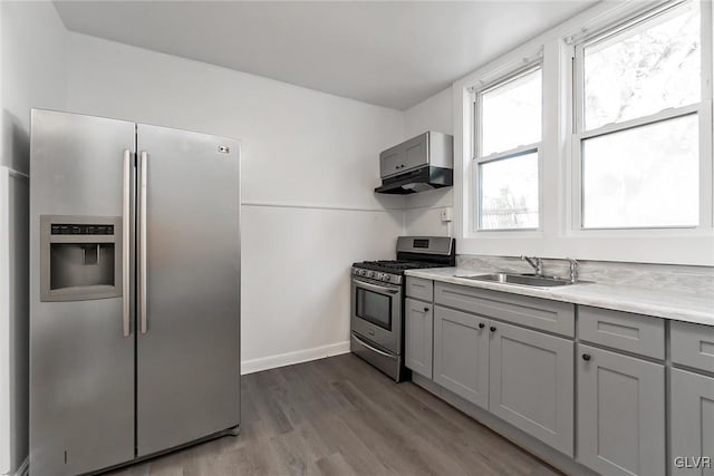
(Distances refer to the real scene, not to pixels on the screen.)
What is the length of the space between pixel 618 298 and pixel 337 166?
2544 mm

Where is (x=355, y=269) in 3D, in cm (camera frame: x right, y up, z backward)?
(-2, -32, -323)

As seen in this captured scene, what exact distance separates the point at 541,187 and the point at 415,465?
6.66 ft

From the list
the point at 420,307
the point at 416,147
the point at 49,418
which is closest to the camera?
the point at 49,418

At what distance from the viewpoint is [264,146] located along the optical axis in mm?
2889

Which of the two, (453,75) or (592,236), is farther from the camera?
(453,75)

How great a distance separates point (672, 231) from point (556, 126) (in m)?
0.96

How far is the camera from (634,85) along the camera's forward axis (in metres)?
1.92

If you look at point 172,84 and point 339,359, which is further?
point 339,359

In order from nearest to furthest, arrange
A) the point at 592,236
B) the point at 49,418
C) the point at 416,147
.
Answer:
the point at 49,418
the point at 592,236
the point at 416,147

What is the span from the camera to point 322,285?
318 centimetres

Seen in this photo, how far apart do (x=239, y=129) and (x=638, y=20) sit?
292cm

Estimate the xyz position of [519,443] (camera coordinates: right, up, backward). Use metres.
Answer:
(0.94, -1.19, -1.81)

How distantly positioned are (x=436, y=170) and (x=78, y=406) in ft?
9.54

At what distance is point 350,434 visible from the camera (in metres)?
1.92

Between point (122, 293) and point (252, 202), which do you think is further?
point (252, 202)

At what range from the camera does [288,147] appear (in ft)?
9.86

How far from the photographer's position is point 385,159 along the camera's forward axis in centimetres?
337

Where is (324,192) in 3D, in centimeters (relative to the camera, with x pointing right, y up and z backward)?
(-34, 47, -319)

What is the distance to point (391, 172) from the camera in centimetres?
327

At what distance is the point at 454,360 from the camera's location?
217cm

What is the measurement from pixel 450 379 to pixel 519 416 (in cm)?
51

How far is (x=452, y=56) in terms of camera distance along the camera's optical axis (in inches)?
100
